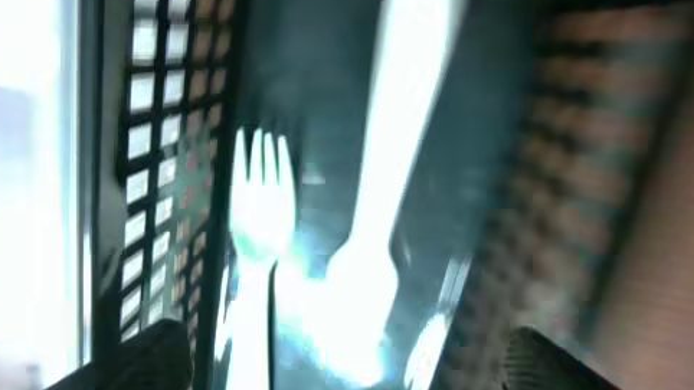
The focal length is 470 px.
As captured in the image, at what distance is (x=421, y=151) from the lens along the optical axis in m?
0.187

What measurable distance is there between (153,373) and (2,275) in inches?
7.82

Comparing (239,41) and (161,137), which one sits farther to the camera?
(239,41)

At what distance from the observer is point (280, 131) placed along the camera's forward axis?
0.612 ft

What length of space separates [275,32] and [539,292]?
15.6 centimetres

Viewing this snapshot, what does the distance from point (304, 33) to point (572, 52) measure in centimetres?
10.2

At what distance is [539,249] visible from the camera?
0.658 feet

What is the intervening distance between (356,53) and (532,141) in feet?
0.258

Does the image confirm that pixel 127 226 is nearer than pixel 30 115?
Yes

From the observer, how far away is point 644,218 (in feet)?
0.637

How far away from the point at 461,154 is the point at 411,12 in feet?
0.191

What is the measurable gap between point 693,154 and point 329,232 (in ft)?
0.491

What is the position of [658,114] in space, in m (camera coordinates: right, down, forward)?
(0.122, -0.032, 0.182)

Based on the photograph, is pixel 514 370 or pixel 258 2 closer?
pixel 514 370

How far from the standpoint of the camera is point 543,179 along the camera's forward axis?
0.191 m

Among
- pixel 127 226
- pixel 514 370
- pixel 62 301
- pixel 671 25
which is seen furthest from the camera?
pixel 62 301

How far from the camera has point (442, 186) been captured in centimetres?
19.2

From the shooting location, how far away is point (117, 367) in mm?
76

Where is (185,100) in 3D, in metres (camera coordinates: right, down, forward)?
(-0.051, -0.030, 0.147)

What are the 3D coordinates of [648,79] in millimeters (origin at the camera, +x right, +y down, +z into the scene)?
(116, -44, 178)

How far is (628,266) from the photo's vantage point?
20.1 centimetres

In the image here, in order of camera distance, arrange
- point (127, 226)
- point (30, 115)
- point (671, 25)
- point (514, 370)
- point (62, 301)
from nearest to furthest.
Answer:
point (514, 370) < point (127, 226) < point (671, 25) < point (30, 115) < point (62, 301)

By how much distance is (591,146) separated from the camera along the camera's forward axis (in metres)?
0.187
